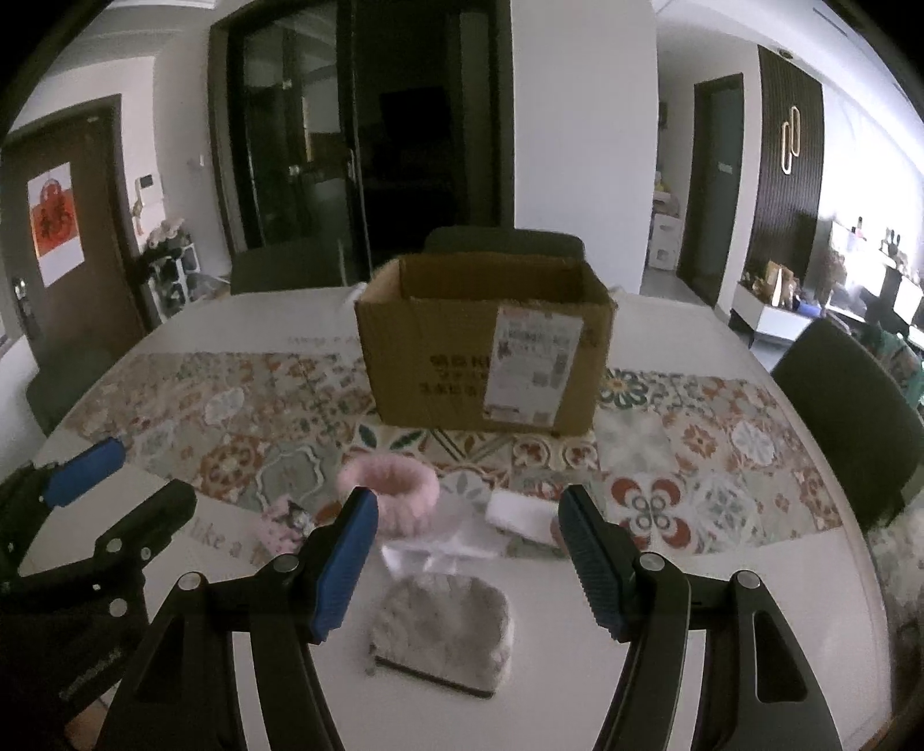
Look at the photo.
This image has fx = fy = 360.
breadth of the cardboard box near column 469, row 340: 23.0 centimetres
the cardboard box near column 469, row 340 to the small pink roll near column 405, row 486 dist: 13.7 centimetres
